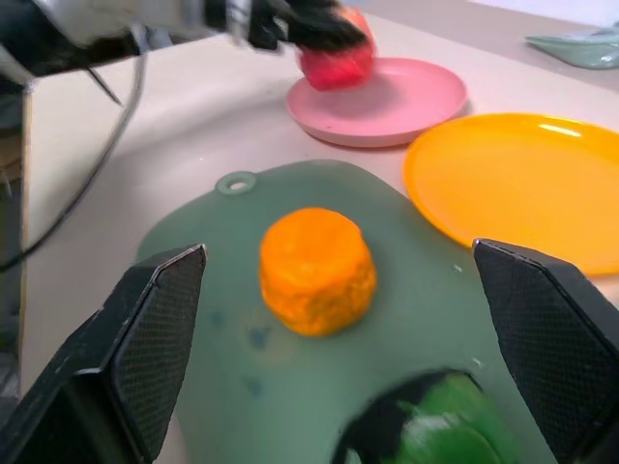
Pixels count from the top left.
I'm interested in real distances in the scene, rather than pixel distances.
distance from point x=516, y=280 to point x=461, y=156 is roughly 27.9 cm
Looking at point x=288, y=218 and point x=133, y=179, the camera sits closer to point x=288, y=218.
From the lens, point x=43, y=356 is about 23.6 cm away.
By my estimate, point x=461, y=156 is 33.2 cm from the camera.
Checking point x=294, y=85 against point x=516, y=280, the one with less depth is point x=516, y=280.
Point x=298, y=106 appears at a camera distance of 43.1 cm.
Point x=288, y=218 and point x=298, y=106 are 25.2 cm apart.
